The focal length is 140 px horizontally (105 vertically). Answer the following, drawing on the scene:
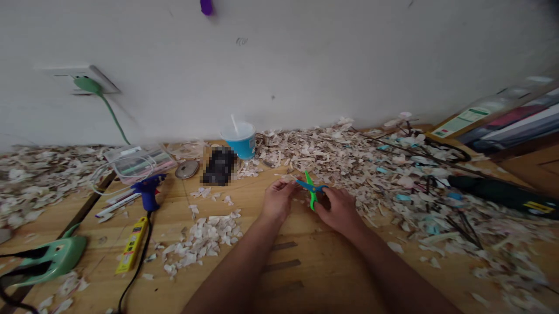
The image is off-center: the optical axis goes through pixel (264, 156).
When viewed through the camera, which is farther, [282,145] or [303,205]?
[282,145]

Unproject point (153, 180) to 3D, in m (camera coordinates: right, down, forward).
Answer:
(-0.299, 0.085, 0.372)

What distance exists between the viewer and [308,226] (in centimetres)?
32.5

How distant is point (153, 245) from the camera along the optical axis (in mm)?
314

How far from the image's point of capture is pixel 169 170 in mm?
459

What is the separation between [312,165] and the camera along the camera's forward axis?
0.433m

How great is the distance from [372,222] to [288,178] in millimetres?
242

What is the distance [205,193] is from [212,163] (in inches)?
4.90

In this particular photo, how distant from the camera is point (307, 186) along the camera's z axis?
322 mm

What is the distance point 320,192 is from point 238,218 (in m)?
0.222

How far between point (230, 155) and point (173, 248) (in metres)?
0.329

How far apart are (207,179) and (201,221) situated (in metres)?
0.159

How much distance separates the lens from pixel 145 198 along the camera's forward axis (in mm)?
353

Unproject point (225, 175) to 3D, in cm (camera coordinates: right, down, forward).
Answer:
(-13.2, 8.0, 45.9)

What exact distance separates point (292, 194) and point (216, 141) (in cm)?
37.9

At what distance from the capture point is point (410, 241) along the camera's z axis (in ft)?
0.988

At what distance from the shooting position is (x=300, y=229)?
32.1 centimetres

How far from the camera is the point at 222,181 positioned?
45.4 cm

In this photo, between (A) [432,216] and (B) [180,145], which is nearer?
(A) [432,216]

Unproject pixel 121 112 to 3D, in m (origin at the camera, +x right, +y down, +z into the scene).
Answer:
(-0.413, -0.168, 0.397)
